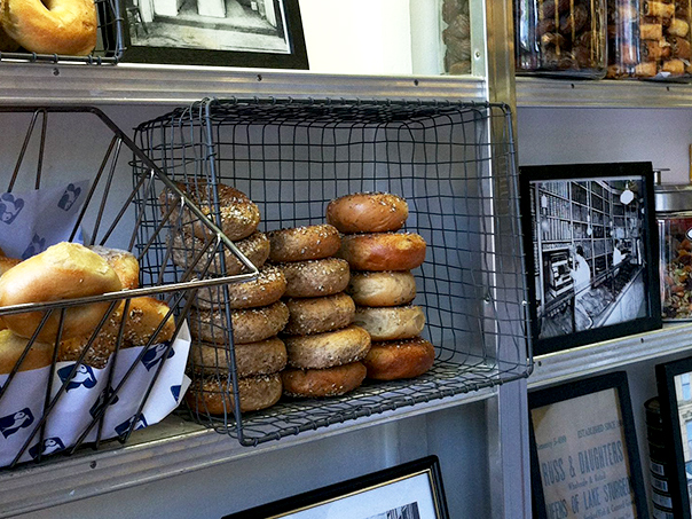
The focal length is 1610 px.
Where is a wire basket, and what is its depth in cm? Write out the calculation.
Position in the image: (403, 165)
Endpoints: (207, 100), (531, 358)
Apparent span = √((531 − 207)² + (358 − 100)²) = 414 px
Real span ≈ 53.6 cm
Depth = focal length × real span / apparent span = 1610 × 53.6 / 414 = 208.4 cm
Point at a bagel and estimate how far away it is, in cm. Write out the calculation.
Position in the image: (240, 324)
Endpoints: (190, 328), (288, 319)
Apparent span = √((288 − 190)² + (328 − 319)²) = 98 px
Real span ≈ 10.8 cm
Depth = focal length × real span / apparent span = 1610 × 10.8 / 98 = 177.4 cm
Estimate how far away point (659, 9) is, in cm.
231.8
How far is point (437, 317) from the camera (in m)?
2.162
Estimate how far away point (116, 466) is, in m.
1.664
